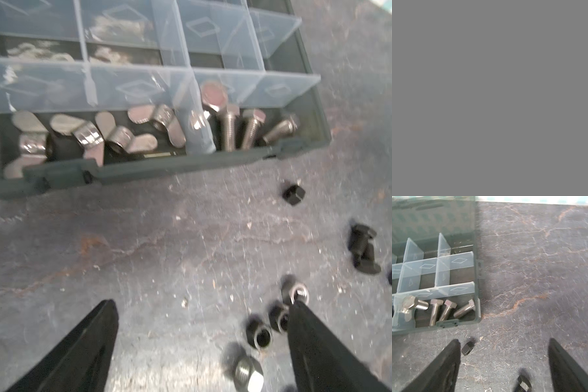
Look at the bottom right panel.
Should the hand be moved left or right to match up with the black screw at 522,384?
right
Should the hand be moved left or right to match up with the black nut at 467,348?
left
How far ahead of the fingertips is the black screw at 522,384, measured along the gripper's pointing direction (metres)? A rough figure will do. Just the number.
0.04
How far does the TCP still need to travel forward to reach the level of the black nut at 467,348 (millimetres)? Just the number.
84
